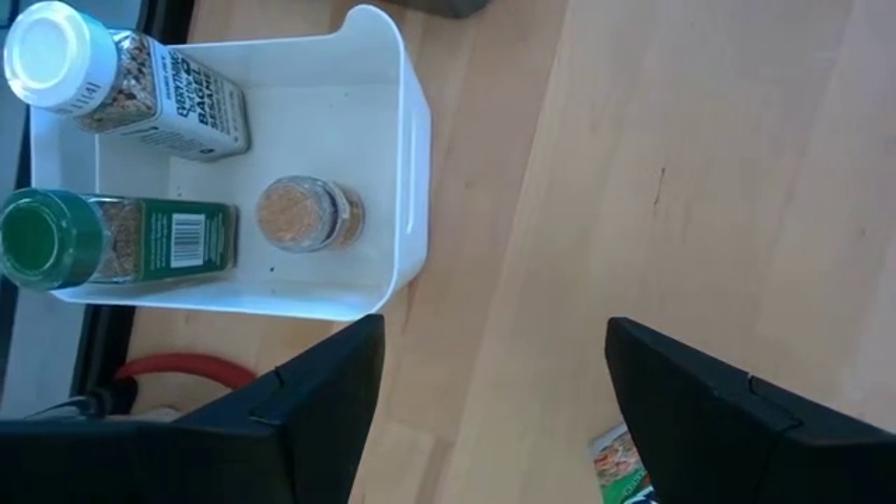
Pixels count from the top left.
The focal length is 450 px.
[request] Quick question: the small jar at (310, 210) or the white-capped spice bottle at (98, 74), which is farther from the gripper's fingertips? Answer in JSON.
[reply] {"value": "white-capped spice bottle"}
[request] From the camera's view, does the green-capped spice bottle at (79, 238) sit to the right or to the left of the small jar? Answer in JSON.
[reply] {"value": "left"}
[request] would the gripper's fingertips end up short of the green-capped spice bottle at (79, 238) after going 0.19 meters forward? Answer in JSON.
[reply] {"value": false}
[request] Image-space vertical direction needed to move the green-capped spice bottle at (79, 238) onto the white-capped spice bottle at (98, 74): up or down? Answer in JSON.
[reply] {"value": "up"}
